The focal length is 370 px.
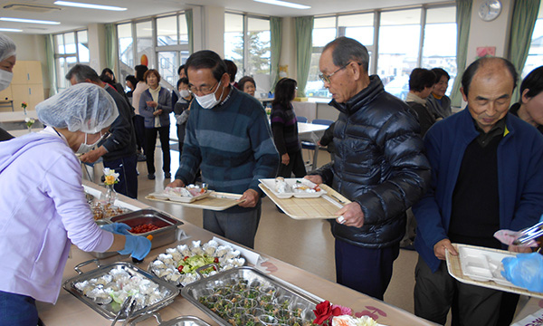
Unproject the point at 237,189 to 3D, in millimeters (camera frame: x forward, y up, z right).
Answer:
(1814, -132, -168)

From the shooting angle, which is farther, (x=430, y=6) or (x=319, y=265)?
(x=430, y=6)

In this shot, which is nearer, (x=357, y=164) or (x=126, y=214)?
(x=357, y=164)

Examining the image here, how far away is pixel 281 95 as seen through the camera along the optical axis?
3.62m

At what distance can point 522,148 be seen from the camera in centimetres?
131

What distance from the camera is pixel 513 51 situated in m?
5.74

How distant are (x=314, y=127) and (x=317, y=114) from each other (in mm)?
3173

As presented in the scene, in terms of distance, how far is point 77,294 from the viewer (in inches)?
46.9

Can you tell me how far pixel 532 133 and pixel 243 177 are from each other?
120 centimetres

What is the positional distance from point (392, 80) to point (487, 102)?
6.64 metres

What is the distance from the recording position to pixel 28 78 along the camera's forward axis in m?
11.7

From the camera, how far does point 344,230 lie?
4.78ft

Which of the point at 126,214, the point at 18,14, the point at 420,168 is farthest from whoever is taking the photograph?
the point at 18,14

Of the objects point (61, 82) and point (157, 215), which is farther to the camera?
point (61, 82)

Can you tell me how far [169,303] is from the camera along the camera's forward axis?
116 cm

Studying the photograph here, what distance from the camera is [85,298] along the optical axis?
117 cm

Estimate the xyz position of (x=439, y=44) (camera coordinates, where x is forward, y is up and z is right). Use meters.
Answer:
(6.72, 2.16, 3.08)

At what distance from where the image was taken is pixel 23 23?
31.5ft

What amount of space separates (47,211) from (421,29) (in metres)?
7.30

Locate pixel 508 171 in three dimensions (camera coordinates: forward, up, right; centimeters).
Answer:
(130, -3, 84)

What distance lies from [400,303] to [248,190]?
1361mm

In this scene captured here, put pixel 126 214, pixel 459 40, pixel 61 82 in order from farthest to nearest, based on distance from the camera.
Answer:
pixel 61 82
pixel 459 40
pixel 126 214

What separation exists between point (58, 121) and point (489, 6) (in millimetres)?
6521
